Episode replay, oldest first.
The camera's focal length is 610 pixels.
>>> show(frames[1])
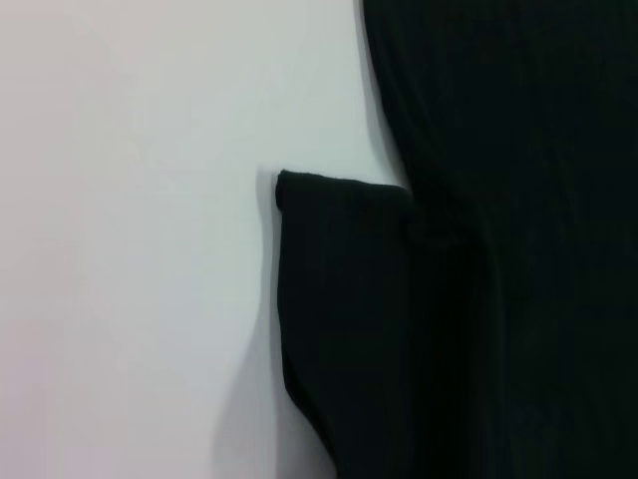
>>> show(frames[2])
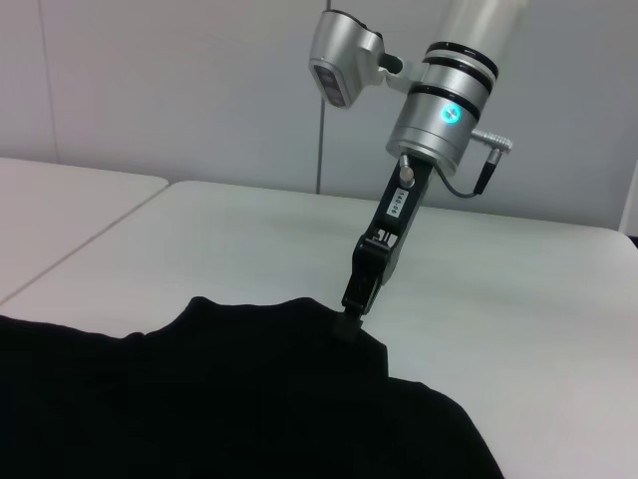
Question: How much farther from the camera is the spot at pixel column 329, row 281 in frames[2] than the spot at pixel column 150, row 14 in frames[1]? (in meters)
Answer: 0.300

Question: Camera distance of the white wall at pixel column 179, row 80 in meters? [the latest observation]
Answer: 0.767

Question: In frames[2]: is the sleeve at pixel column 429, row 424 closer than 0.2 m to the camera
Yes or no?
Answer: No.

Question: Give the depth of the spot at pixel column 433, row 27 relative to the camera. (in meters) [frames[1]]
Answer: 0.354

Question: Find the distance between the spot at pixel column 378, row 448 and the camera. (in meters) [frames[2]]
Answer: 0.358

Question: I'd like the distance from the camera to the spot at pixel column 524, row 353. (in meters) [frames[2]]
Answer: 0.472

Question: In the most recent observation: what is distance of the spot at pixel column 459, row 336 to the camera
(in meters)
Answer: 0.490

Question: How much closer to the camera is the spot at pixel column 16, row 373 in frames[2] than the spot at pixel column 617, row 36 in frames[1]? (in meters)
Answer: 0.071

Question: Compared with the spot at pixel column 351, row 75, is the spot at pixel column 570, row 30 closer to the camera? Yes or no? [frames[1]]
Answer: No.

